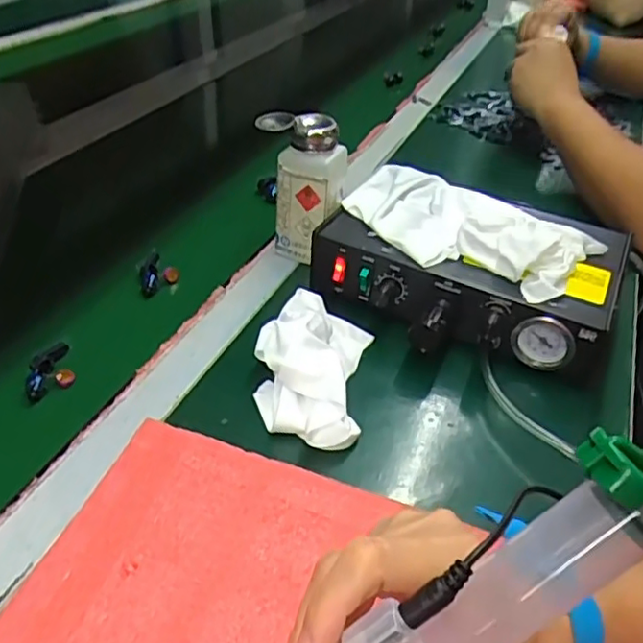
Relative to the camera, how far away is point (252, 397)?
43.8cm

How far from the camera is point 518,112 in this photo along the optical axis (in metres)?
0.80

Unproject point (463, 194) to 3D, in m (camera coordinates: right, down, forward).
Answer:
(0.120, -0.107, 0.528)

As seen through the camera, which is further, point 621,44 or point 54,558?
point 621,44

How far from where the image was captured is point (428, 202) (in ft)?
1.78

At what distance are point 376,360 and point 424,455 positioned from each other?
9.9cm

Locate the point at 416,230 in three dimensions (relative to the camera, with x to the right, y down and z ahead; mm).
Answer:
(75, -72, 495)

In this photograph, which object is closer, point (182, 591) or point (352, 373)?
point (182, 591)

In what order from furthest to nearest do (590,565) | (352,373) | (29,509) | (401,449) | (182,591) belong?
1. (352,373)
2. (401,449)
3. (29,509)
4. (182,591)
5. (590,565)

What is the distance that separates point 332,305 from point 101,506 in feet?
0.78

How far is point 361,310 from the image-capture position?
0.51m

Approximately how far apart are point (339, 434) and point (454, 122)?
0.58 meters

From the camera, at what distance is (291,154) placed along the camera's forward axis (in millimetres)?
511

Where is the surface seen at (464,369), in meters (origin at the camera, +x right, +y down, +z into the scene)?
(0.112, 0.037, 0.489)

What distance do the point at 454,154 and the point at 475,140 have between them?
0.03m

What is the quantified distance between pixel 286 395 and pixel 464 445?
12.4cm

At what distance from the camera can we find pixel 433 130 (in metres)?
0.83

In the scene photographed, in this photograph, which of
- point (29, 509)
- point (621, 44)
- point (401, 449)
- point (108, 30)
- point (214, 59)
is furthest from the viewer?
point (214, 59)

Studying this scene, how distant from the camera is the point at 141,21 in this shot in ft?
4.38

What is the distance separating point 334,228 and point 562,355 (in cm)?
20.1

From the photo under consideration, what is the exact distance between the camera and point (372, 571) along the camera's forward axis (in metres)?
0.20

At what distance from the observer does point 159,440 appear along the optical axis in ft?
1.27

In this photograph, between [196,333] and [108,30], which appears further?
[108,30]
